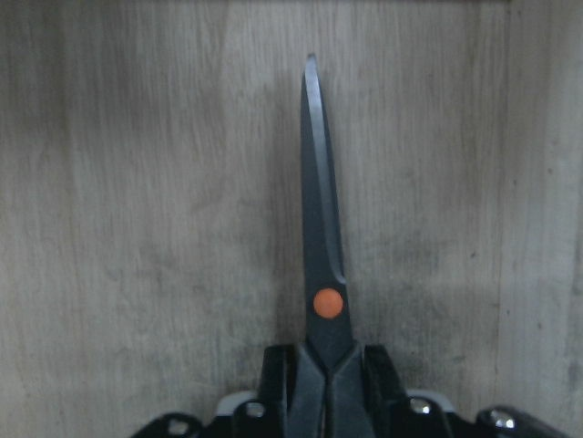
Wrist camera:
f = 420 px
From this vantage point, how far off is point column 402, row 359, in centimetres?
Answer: 16.4 centimetres
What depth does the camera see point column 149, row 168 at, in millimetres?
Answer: 143 millimetres
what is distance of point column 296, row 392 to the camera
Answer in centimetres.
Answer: 14.4 centimetres
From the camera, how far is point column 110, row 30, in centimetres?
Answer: 13.5 centimetres
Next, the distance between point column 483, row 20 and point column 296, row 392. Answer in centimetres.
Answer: 14.4 centimetres
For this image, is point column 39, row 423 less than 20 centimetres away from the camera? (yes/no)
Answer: yes
